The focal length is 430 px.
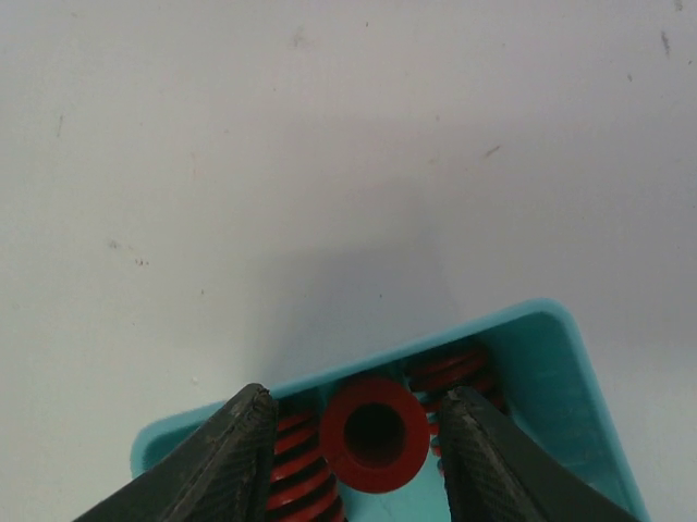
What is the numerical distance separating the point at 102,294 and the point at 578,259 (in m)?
0.200

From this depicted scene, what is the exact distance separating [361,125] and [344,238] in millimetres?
52

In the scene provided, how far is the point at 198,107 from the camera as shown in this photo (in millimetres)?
188

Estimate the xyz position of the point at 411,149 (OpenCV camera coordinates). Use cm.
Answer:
(2.7, -5.0, 18.8)

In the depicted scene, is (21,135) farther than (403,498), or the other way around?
(21,135)

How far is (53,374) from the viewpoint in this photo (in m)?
0.167

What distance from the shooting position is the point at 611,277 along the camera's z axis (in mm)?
181

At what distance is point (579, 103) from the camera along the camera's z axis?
195 millimetres

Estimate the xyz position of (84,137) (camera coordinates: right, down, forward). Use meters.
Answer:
(-0.116, -0.055, 0.184)

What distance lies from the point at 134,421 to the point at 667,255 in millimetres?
232

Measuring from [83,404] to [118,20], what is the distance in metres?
0.170

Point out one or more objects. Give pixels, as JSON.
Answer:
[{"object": "bin", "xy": [566, 359]}, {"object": "large red spring", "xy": [373, 433]}]

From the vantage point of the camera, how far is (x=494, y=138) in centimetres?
19.0

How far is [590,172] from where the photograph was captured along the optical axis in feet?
0.620

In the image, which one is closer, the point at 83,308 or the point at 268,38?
the point at 83,308

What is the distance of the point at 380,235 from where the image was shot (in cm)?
18.1

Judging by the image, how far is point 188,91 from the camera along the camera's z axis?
0.622 feet
